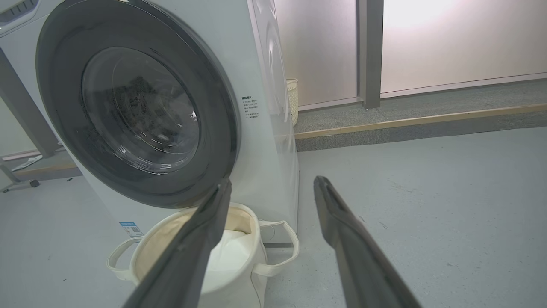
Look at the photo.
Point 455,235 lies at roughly 58 centimeters from the camera.
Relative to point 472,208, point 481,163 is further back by 17 centimeters.
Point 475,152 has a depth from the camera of 88 centimeters.
